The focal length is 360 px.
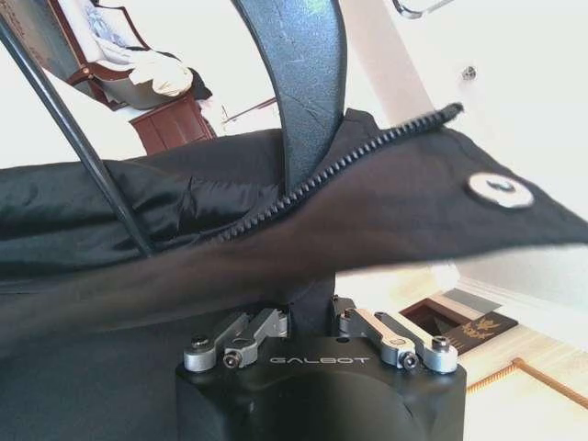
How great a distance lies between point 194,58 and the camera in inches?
138.77

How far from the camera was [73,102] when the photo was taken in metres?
1.152

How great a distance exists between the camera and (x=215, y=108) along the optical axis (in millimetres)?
3164

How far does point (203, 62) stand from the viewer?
3.532 meters

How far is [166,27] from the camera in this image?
3502 mm

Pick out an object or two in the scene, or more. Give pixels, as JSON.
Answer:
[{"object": "zipped collar", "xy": [184, 211]}]

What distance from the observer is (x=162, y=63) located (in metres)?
2.791

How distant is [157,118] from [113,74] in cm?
45.5

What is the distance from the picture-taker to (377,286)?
12.077ft

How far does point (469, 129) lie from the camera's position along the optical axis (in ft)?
8.442

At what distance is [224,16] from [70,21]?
55.07 inches

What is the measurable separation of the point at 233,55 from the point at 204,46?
301mm

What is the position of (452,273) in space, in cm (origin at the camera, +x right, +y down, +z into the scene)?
(168.8, 51.7, 371.1)

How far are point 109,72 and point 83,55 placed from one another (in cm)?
24.8

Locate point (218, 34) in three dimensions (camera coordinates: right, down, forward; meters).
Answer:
(-0.709, -1.878, 3.538)
